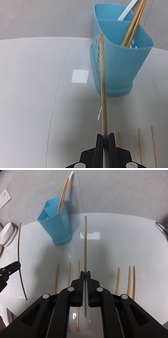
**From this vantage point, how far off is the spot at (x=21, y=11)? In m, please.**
roughly 0.34 m

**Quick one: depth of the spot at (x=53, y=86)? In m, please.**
roughly 0.31 m

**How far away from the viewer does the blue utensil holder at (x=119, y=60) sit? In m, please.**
roughly 0.22 m

